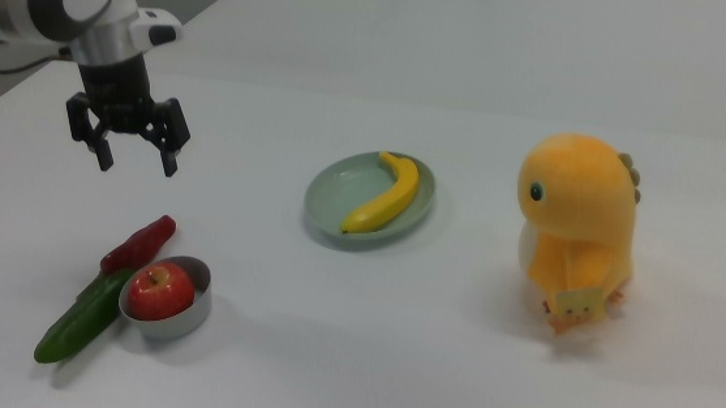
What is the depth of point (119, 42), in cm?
90.7
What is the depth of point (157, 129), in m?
0.99
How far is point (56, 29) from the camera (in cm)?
80.0
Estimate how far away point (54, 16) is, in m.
0.79
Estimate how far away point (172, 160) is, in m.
1.00
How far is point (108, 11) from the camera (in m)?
0.89
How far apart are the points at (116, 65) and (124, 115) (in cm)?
6.7
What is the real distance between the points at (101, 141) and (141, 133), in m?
0.08
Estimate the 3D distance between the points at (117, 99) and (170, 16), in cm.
11.8
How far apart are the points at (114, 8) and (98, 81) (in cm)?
9.3
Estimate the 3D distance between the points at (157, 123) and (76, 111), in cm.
10.1
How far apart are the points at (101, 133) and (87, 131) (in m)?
0.04
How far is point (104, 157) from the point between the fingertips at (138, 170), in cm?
4.7
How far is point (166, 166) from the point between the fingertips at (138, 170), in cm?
5.3
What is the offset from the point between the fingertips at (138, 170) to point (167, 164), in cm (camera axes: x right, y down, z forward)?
4.5, -0.8, -2.8
